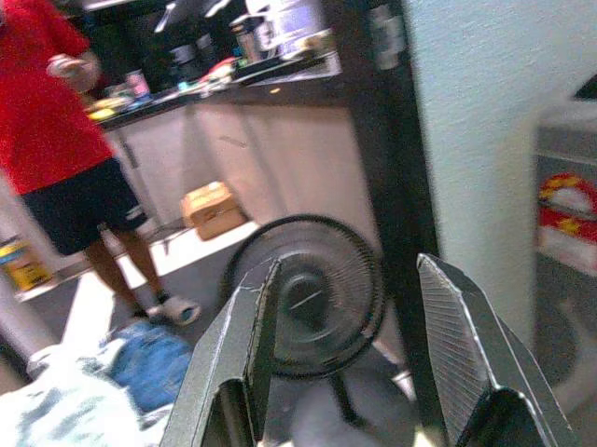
> How far does the camera sit from the surface at (410,81)?
[a] 466 mm
[b] 233 mm
[a] 466 mm
> hey which is further back, the surface at (370,52) or the surface at (203,384)
[a] the surface at (203,384)
[b] the surface at (370,52)
[b] the surface at (370,52)
> Check whether the surface at (7,301) lies at a greater depth than the surface at (441,40).
[a] No
[b] Yes
[b] Yes
